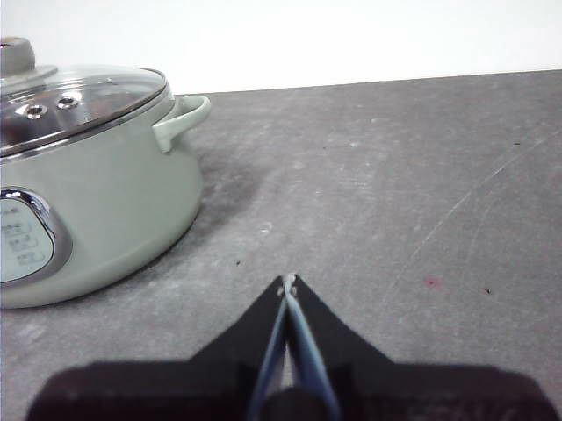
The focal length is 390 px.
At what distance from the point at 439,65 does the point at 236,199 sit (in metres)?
0.472

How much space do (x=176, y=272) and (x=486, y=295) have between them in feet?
0.803

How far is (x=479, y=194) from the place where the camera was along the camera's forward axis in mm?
380

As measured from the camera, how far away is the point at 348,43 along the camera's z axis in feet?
2.325

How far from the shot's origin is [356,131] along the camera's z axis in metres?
0.552

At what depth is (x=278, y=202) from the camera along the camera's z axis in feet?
1.383

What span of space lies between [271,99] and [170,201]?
44.1 cm

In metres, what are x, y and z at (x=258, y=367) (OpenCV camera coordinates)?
(-0.006, 0.030, 0.076)

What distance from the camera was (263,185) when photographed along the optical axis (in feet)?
1.505

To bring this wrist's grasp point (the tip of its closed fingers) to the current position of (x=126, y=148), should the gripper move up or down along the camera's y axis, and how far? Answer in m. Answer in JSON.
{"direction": "up", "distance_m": 0.071}

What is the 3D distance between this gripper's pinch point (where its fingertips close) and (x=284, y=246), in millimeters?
222

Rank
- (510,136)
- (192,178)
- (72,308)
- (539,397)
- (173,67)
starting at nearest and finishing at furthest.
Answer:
(539,397) < (72,308) < (192,178) < (510,136) < (173,67)

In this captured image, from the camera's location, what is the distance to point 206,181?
48.6 centimetres

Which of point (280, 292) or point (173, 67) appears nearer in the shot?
point (280, 292)

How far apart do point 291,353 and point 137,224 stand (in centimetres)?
23.3

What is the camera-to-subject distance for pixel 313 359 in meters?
0.084

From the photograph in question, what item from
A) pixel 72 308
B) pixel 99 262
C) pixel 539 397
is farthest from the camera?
pixel 72 308

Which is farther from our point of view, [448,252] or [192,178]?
[192,178]

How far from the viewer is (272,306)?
0.338 feet

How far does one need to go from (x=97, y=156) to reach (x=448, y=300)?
10.49 inches

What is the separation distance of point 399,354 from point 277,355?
0.560 feet

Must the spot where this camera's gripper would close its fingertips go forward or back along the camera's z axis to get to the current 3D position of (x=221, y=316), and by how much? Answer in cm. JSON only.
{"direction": "forward", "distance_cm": 16.2}

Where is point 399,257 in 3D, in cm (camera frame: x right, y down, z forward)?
(9.0, 3.9, 32.1)

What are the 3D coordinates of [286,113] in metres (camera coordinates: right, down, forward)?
(-0.002, -0.158, 0.653)

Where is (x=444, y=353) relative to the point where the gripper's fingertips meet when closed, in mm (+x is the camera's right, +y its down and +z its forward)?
(96, 63, 111)

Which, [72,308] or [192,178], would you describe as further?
[192,178]

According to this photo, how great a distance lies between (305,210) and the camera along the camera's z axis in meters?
0.401
